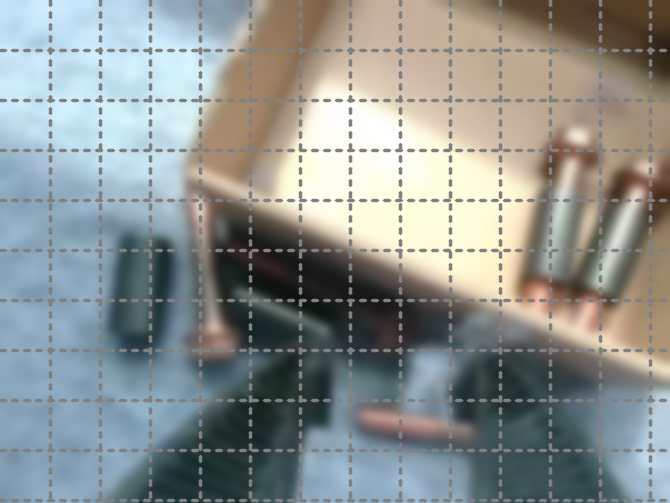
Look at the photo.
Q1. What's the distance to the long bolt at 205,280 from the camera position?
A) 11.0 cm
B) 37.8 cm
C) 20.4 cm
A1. C

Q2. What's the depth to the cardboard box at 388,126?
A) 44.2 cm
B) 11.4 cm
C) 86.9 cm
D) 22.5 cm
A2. D

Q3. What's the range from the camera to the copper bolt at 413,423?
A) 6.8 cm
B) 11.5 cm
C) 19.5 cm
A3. C

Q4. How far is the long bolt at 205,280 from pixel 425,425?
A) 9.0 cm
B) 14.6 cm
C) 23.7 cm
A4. A

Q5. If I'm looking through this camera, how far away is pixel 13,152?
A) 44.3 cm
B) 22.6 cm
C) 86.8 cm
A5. B

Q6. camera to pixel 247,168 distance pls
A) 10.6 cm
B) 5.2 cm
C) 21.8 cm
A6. C

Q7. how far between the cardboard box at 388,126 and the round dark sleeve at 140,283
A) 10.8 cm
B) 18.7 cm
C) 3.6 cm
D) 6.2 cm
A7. A

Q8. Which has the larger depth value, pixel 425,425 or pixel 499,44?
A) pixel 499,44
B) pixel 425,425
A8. A

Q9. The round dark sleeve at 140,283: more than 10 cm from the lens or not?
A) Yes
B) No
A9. A

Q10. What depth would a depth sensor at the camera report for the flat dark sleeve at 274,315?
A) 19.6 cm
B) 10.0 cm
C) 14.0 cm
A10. A

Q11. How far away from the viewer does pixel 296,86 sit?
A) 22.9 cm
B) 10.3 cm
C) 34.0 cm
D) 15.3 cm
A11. A

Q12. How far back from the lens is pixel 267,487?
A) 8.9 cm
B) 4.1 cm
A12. A

